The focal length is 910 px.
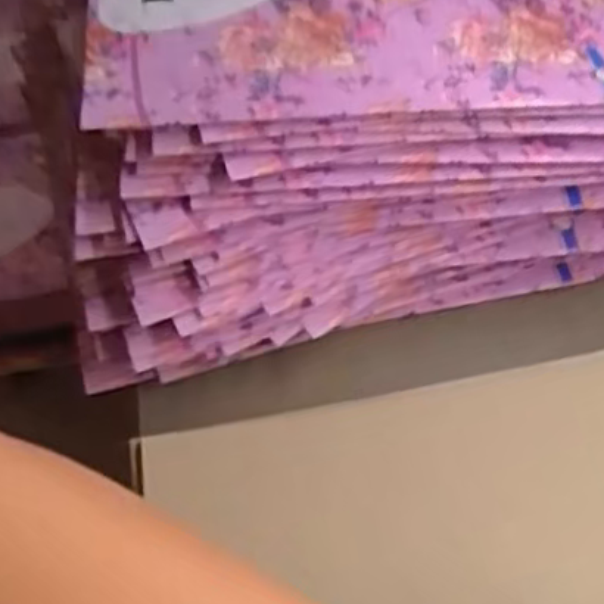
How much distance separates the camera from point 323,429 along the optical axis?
582 mm

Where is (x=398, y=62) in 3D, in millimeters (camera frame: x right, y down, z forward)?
(59, -147, 545)

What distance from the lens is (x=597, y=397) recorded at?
0.585m

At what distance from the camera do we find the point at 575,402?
0.586 meters

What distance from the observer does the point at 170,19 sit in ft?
1.886

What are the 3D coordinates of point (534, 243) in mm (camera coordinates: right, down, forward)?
(161, -40, 620)

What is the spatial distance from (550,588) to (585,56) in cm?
33.9

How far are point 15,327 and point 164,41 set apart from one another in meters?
0.892

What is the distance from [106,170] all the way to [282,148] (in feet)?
0.400

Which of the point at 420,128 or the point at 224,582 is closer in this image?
the point at 224,582

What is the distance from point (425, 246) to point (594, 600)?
0.247 meters

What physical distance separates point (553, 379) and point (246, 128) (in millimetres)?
253

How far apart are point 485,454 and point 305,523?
121mm

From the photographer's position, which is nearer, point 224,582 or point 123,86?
point 224,582

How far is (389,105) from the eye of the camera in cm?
52.9

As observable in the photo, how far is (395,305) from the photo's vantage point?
2.129 feet

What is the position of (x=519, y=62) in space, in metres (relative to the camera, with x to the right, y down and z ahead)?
(0.136, -0.150, 0.551)

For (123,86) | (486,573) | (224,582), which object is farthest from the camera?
(486,573)

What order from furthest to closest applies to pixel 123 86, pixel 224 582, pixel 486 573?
pixel 486 573
pixel 123 86
pixel 224 582

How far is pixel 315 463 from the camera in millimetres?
586

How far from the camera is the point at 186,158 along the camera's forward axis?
53.3 centimetres

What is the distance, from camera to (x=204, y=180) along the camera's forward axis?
541 millimetres
